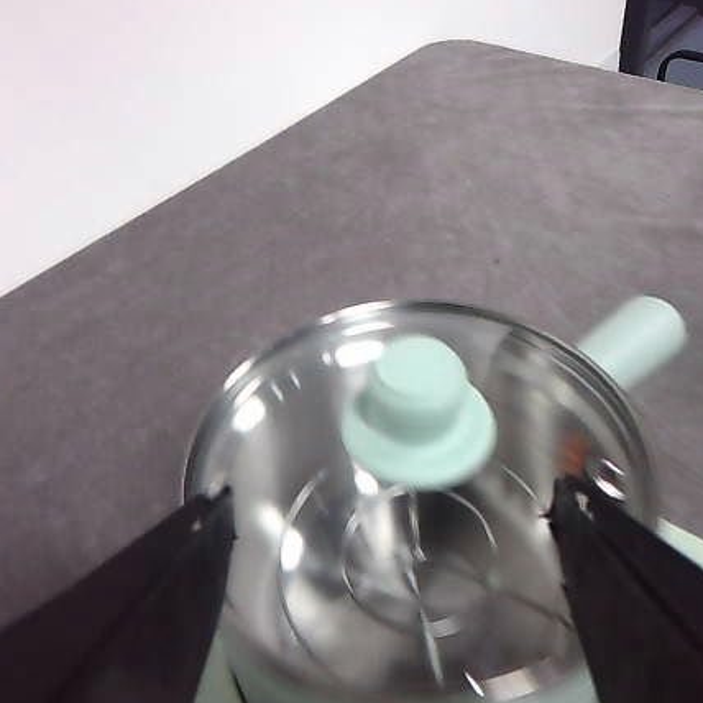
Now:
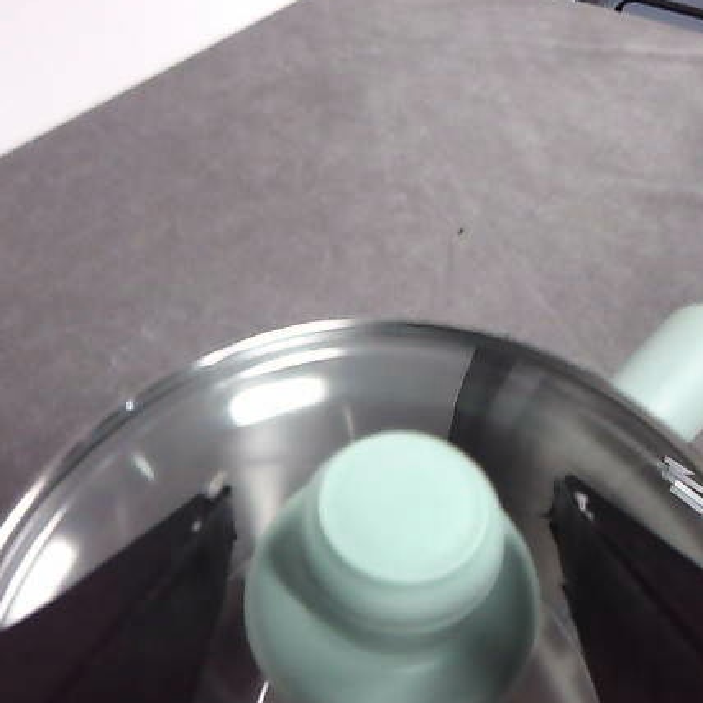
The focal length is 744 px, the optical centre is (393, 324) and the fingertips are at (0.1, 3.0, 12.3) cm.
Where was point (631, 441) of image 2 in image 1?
[573, 372]
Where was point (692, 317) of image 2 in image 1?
[636, 304]
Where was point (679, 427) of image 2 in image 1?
[614, 372]
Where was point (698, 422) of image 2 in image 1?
[633, 372]
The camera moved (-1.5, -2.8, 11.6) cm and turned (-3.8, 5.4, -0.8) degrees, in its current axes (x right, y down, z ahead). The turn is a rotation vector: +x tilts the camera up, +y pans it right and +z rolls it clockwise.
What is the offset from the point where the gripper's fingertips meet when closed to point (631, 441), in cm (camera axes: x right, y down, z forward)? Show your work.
Match in image 1: (573, 372)
Lens distortion: small
With the camera's turn undone = (573, 372) rotated by (3.8, -5.4, 0.8) degrees = (500, 324)
Shift in x = 500 - 631 = -131 px
Pixels from centre = 500 - 393 = 107 px
Depth = (focal length * move right - pixels from centre * move ahead) / shift = (744 * (-1.5) - 107 * 11.6) / (-131) = (-1116 - 1241.2) / (-131) = -2357.2 / (-131) = 18.0 cm
Right of the camera = (x - centre x) * depth / focal length = (631 - 393) * 18.0 / 744 = 5.8 cm
Down from the camera = (y - centre y) * depth / focal length = (441 - 324) * 18.0 / 744 = 2.8 cm
From the fingertips = (right, down, depth) - fingertips = (5.8, 2.8, 18.0) - (0.1, 3.0, 12.3) = (5.7, -0.2, 5.7) cm
Between the fingers? no
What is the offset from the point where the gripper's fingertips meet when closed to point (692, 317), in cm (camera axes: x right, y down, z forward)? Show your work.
Match in image 1: (636, 304)
Lens distortion: small
With the camera's turn undone = (636, 304) rotated by (3.8, -5.4, 0.8) degrees = (562, 258)
Shift in x = 562 - 692 = -130 px
Pixels from centre = 562 - 393 = 169 px
Depth = (focal length * move right - pixels from centre * move ahead) / shift = (744 * (-1.5) - 169 * 11.6) / (-130) = (-1116 - 1960.4) / (-130) = -3076.4 / (-130) = 23.7 cm
Right of the camera = (x - centre x) * depth / focal length = (692 - 393) * 23.7 / 744 = 9.5 cm
Down from the camera = (y - centre y) * depth / focal length = (317 - 324) * 23.7 / 744 = -0.2 cm
From the fingertips = (right, down, depth) - fingertips = (9.5, -0.2, 23.7) - (0.1, 3.0, 12.3) = (9.4, -3.2, 11.4) cm
Between the fingers? no
